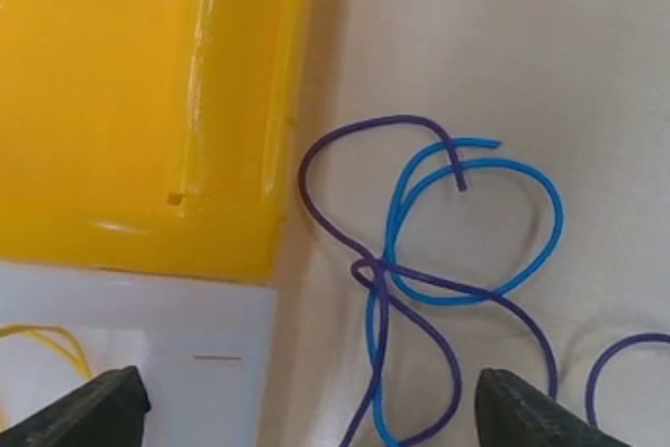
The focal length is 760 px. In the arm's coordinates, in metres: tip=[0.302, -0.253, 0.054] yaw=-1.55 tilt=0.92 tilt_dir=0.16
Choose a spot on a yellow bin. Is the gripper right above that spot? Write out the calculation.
Yellow bin: at (8, 39)
Spot straight below the gripper: (345, 367)
Gap right in the picture ≈ -0.088 m
Gap up in the picture ≈ 0.086 m
Picture right, in the arm's axes = (cos(yaw), sin(yaw)) = (cos(-1.55), sin(-1.55)) = (0.021, -1.000)
Picture up, in the arm's axes = (-sin(yaw), cos(yaw)) = (1.000, 0.021)
Move = gap right * picture right + gap up * picture up = -0.088 * (0.021, -1.000) + 0.086 * (1.000, 0.021) = (0.084, 0.090) m
Goal = tip + move = (0.302, -0.253) + (0.084, 0.090) = (0.386, -0.163) m
Distance to move = sqrt(0.084^2 + 0.090^2) = 0.123 m
Lined up (within 0.02 m)? 0.123 >= 0.02, so no
